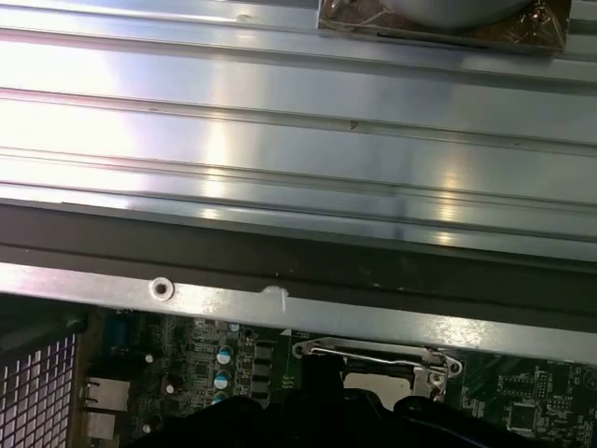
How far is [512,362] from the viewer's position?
8.91 inches

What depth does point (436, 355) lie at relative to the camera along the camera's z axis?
0.738ft

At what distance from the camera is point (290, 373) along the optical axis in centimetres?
22.8

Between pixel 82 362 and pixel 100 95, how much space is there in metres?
0.174

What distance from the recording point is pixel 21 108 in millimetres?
253

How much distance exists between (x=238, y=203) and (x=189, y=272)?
0.183m

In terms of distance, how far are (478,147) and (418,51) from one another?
0.076 metres

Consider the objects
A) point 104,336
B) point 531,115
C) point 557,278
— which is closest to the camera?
point 557,278

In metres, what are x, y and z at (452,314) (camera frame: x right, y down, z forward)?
(0.032, 0.017, 0.074)

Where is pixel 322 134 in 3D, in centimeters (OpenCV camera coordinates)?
(1.7, -6.5, 25.4)

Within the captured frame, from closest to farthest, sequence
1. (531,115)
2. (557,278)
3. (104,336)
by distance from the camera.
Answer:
(557,278)
(104,336)
(531,115)

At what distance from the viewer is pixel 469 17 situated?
231mm

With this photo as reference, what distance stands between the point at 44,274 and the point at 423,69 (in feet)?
0.821

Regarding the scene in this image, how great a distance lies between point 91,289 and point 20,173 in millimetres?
240

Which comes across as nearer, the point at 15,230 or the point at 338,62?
the point at 15,230

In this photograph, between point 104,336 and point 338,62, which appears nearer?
point 104,336

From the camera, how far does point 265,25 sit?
0.817 ft

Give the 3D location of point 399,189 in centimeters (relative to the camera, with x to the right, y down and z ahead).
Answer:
(7.1, -2.8, 25.5)

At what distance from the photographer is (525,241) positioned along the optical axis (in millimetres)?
249

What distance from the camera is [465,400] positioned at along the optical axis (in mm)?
227

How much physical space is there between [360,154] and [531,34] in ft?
0.433

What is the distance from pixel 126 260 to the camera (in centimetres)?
7.6
